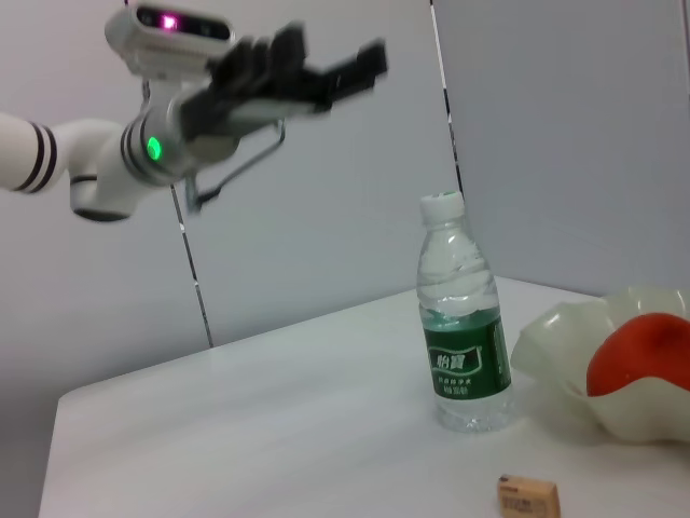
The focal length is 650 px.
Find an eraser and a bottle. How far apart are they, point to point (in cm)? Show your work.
Eraser: at (527, 496), depth ~ 36.9 cm
Bottle: at (467, 323), depth ~ 47.5 cm
Gap in the image plane ~ 8.8 cm
Depth gap = 47.5 - 36.9 = 10.6 cm
Distance = sqrt(gap in the image plane**2 + depth gap**2) = sqrt(8.8**2 + 10.6**2) = 13.8 cm
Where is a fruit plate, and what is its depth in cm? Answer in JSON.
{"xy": [549, 344], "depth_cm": 53.6}
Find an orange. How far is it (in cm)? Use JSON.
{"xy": [640, 362], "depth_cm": 43.3}
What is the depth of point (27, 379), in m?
0.808
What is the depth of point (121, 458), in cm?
57.8
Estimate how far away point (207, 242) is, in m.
0.864
